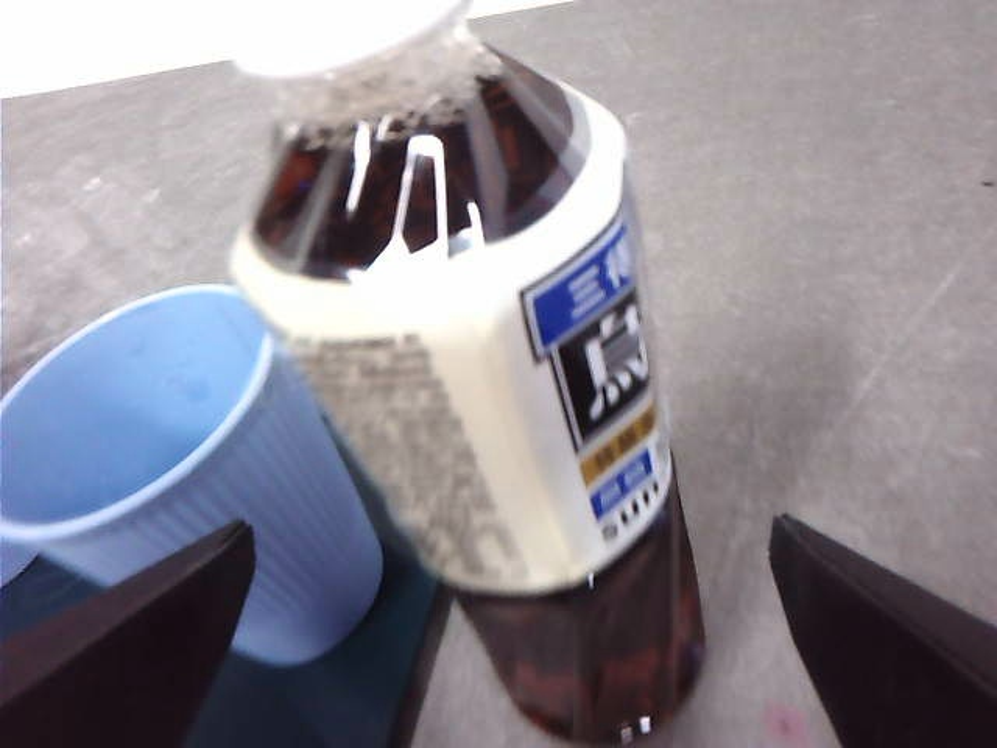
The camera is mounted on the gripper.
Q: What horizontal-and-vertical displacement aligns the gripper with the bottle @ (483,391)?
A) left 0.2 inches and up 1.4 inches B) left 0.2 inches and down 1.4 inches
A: A)
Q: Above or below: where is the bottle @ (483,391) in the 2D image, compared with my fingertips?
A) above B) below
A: A)
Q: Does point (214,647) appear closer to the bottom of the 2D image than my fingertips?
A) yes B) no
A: A)
